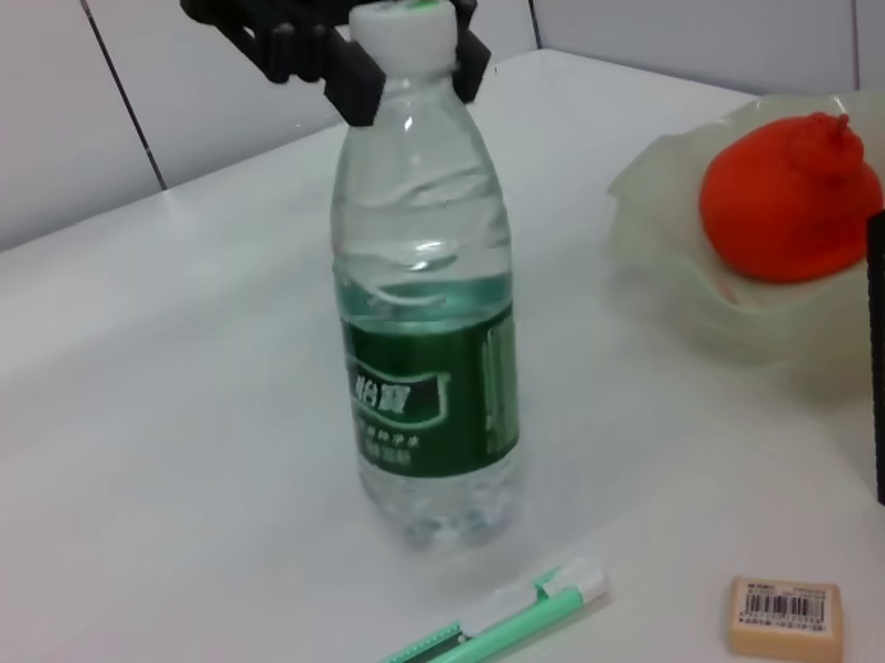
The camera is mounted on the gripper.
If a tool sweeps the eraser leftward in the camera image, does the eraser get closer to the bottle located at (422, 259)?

yes

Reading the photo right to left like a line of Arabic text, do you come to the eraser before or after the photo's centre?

before

